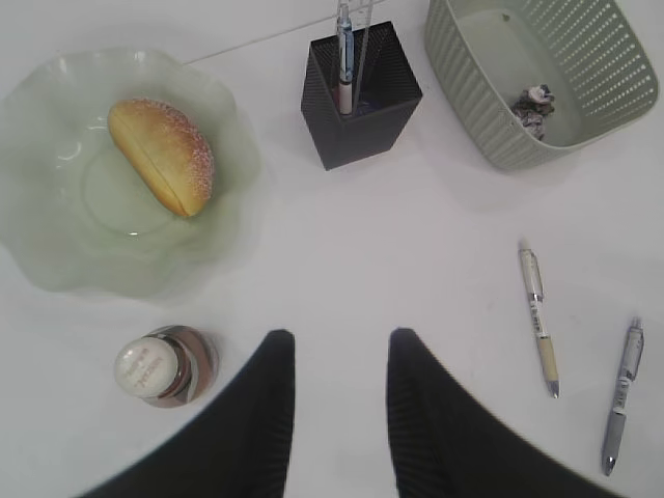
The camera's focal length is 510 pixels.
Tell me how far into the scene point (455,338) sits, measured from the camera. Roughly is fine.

around 47 centimeters

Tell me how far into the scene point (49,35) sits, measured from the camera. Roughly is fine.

around 49 centimeters

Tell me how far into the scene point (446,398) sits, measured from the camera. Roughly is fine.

around 9 centimeters

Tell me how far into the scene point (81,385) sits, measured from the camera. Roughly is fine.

around 42 centimeters

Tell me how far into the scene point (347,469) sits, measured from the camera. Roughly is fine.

around 43 centimeters

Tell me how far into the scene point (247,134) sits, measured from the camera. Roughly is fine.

around 44 centimeters

